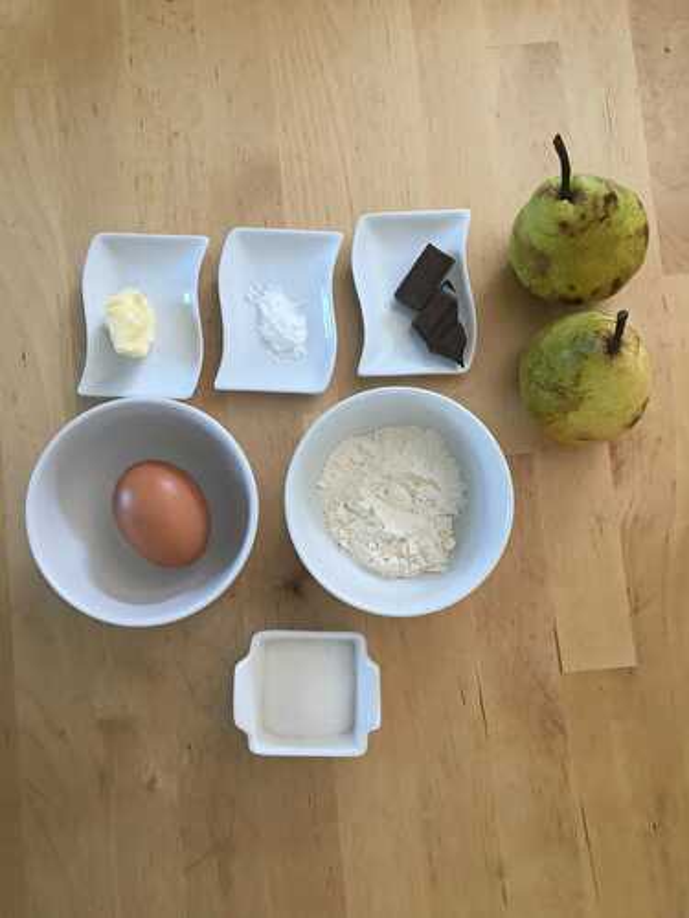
Range to the white ceramic tray at (x=384, y=278)? [mm] Format: JSON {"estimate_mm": 738}
At what distance from the camera does the green pear at (x=577, y=237) appear? [mm] Format: JSON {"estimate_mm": 683}
Find the depth of the square white ceramic dish at (x=300, y=285). [mm] Format: JSON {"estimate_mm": 740}
Depth reading at the brown egg at (x=162, y=513)? [mm] Format: JSON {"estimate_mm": 663}
Please estimate how far the brown egg at (x=162, y=513) lies from the white ceramic tray at (x=384, y=278). [mm] Format: JSON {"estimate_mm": 187}
Give the depth of the spot at (x=100, y=759) relative to the camera. [mm] Format: JSON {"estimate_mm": 712}
